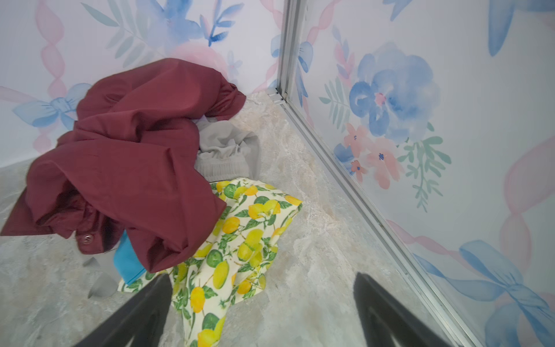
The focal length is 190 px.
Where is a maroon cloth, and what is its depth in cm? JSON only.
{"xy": [118, 178], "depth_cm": 23.2}
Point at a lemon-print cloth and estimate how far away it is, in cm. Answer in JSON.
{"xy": [218, 277], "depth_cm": 20.3}
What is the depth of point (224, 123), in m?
0.409
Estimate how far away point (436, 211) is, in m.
0.309
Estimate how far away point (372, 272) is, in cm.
31.7
